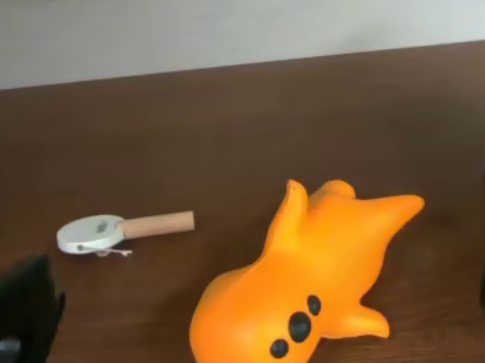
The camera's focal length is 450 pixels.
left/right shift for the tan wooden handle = Left 81 mm
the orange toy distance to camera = 214 mm
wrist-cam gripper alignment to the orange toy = Right 2 mm; down 102 mm
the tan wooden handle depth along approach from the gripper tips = 199 mm
